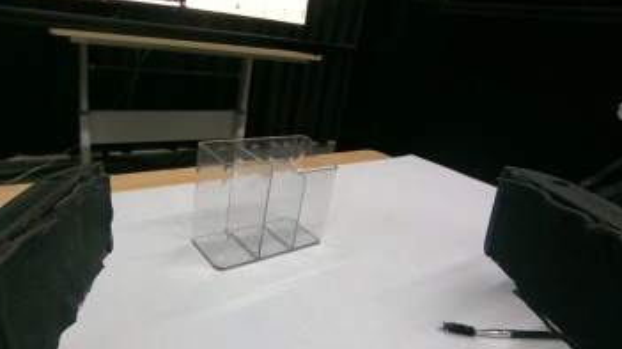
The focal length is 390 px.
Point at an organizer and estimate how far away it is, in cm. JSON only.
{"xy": [263, 186], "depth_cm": 33.3}
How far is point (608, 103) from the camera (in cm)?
102.8
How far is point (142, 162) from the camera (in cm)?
218.6
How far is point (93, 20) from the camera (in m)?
1.008
